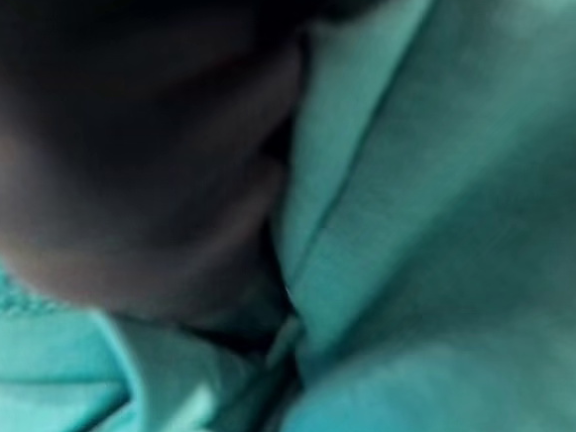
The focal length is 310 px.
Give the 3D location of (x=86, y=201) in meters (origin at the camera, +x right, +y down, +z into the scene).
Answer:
(-0.045, -0.003, 0.069)

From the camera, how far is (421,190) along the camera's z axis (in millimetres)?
67

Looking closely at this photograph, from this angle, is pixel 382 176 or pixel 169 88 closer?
pixel 169 88

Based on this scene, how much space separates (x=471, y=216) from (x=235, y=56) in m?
0.06

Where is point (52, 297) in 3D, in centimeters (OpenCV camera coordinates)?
(-5.0, 1.7, 6.5)

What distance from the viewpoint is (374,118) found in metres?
0.07

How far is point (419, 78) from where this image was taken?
0.06 meters

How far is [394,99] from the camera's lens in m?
0.07

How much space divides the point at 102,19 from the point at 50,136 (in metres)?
0.02

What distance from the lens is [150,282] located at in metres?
0.07

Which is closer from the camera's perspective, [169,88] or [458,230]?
[169,88]

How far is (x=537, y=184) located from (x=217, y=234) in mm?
65

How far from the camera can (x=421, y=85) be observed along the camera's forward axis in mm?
63

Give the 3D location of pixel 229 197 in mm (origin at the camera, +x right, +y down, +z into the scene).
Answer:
(-12, -4, 65)

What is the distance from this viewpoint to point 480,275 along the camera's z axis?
67 millimetres

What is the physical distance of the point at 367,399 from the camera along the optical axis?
6.4 cm

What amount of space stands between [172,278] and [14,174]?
0.121 ft

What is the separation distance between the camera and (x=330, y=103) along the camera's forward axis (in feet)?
0.21
